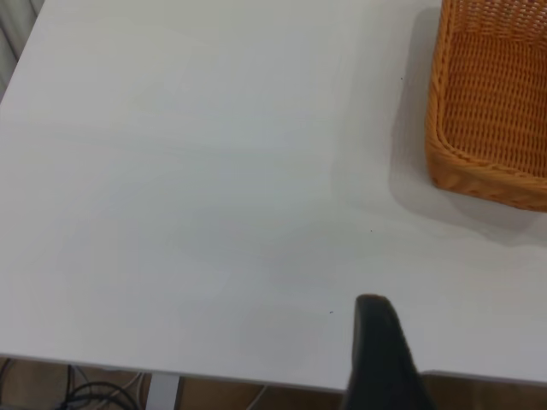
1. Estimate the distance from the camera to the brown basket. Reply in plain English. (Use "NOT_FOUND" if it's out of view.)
The distance from the camera to the brown basket is 581 mm.
